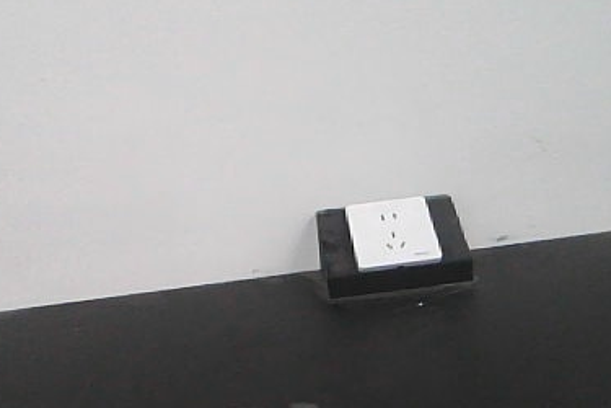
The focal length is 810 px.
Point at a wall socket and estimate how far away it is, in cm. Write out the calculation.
Location: (391, 230)
Edge pixels: (352, 239), (434, 228)
Size in the image = sqrt((434 - 352)**2 + (239 - 228)**2) = 83 px
Actual size ~ 8.4 cm
Depth = focal length * actual size / size in the image = 810 * 8.4 / 83 = 82.0 cm
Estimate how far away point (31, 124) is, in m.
0.81
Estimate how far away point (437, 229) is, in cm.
82.6
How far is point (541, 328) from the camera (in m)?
0.68
